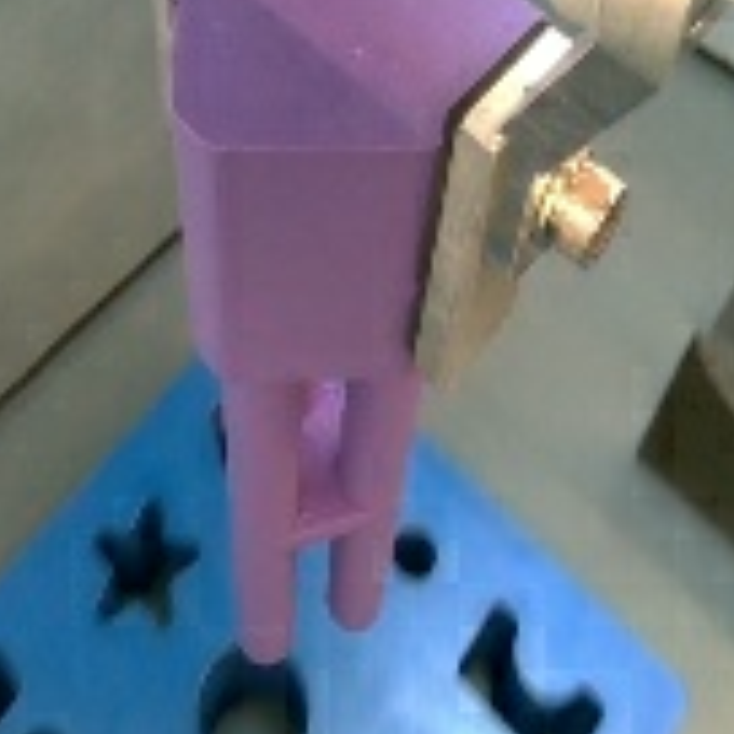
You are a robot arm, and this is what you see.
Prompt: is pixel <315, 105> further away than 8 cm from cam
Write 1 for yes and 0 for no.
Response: 1

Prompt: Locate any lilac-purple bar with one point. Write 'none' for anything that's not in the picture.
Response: <315, 218>

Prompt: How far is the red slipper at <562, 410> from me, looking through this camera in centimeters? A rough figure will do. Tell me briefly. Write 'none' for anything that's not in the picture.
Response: none

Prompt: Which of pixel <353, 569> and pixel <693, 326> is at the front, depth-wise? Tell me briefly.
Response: Of the two, pixel <353, 569> and pixel <693, 326>, the one nearest the camera is pixel <353, 569>.

